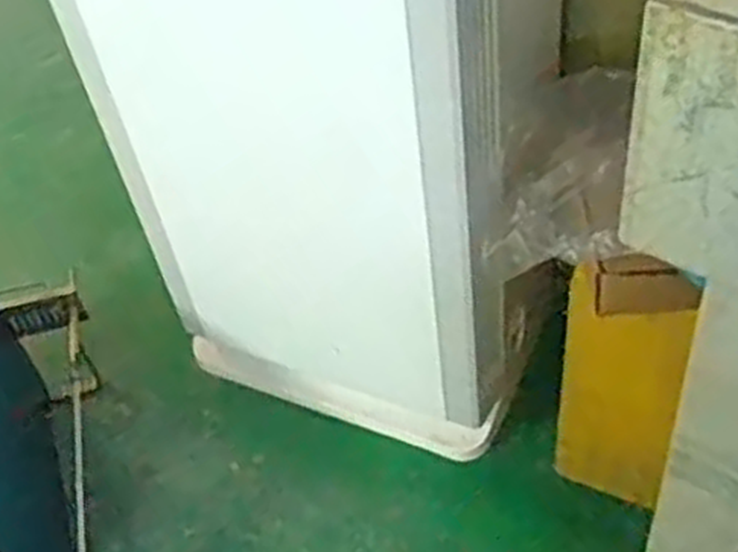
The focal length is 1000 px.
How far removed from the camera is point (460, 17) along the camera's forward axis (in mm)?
1058

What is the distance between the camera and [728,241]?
0.850 meters

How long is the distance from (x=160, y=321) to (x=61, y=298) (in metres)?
0.266

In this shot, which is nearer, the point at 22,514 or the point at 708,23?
the point at 708,23

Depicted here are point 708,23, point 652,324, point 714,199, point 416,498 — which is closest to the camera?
point 708,23

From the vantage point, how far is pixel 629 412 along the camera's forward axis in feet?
4.653

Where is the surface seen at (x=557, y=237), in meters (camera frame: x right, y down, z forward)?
(0.231, -0.048, 1.230)

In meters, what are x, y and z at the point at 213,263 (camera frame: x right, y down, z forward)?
(-0.260, -0.021, 1.660)

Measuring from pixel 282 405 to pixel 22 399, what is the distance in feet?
1.529

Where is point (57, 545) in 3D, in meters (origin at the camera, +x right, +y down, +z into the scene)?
(-0.478, 0.411, 1.539)

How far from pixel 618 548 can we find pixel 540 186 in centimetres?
64.1

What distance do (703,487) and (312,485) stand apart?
801mm

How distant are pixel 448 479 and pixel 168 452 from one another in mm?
511

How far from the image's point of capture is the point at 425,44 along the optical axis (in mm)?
1107

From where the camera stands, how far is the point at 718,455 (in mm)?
1068

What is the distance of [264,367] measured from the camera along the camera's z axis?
182.5 cm

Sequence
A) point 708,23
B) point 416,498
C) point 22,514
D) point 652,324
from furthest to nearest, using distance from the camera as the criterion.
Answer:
point 416,498 → point 22,514 → point 652,324 → point 708,23

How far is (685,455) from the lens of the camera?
1113 millimetres

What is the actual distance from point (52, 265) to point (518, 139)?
1.348 m

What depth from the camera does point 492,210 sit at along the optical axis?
4.174 ft

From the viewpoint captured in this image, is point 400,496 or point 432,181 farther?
point 400,496

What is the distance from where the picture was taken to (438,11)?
1059mm

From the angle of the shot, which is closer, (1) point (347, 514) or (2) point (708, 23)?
(2) point (708, 23)
